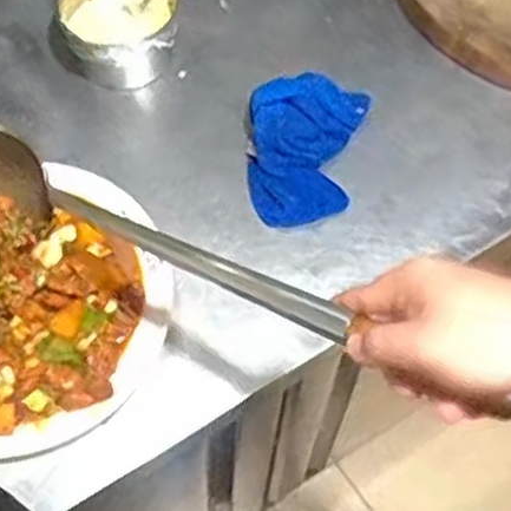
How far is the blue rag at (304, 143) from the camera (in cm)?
86.4
